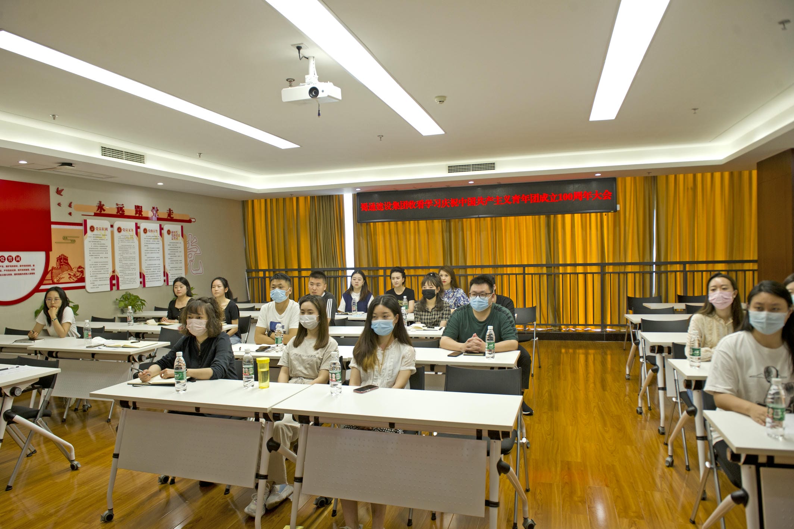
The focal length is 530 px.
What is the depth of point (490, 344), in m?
3.803
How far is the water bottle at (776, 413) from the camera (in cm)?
214.2
